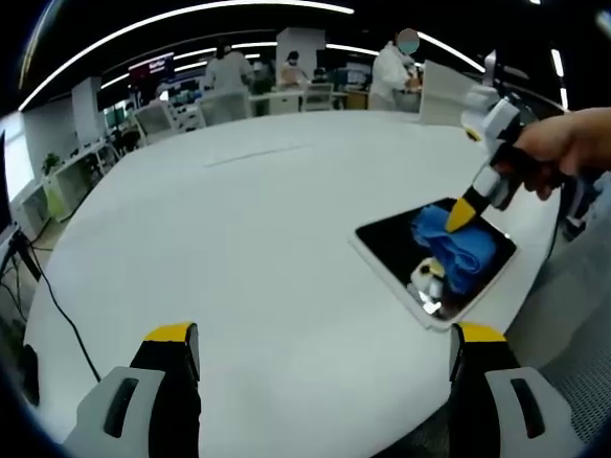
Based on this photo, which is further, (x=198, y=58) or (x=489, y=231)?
(x=198, y=58)

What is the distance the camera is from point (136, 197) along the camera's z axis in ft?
1.342

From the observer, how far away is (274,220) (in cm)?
31.2

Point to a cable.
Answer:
[62, 312]

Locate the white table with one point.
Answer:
(265, 233)

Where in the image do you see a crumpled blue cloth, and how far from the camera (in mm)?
(455, 248), 212 mm

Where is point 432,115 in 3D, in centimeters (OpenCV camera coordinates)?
(70.7, -64.2, 97.9)

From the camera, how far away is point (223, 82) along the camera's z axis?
1.906 meters

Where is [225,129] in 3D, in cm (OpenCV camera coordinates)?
(-36.6, -44.7, 88.3)

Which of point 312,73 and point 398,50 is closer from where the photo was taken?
point 398,50

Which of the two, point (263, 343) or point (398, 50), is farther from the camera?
point (398, 50)

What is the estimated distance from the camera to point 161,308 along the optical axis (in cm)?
19.2

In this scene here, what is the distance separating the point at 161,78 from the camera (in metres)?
1.912

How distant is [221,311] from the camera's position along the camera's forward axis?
0.196 m

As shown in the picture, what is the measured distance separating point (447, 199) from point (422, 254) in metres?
0.176

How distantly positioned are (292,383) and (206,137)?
90.0 centimetres

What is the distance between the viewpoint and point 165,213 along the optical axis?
0.340 m

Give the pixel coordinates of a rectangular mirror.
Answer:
(390, 246)

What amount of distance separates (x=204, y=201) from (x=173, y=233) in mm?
94

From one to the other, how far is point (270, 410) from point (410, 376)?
113 mm

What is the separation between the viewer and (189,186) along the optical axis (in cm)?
42.1
